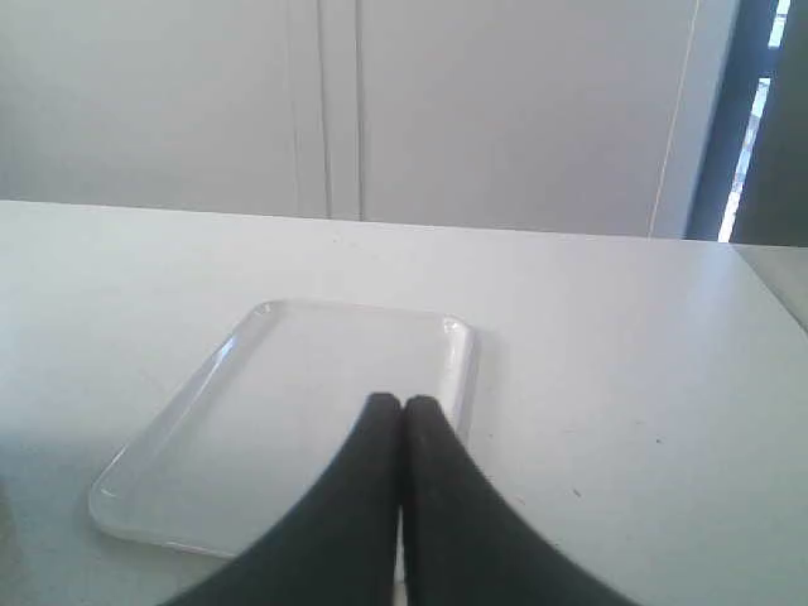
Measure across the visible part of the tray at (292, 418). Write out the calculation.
Actual size ~ 29.9 cm
Edges: (90, 513), (457, 320)
Size in the image = sqrt((457 - 90)**2 + (513 - 320)**2) = 415 px
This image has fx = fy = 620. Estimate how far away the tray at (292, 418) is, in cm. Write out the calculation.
Distance from the camera = focal length * actual size / size in the image = 620 * 29.9 / 415 = 44.7 cm
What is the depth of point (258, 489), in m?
0.366
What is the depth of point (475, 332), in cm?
52.1
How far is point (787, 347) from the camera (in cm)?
49.3
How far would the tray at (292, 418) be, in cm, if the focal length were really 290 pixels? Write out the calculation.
Distance from the camera = focal length * actual size / size in the image = 290 * 29.9 / 415 = 20.9 cm
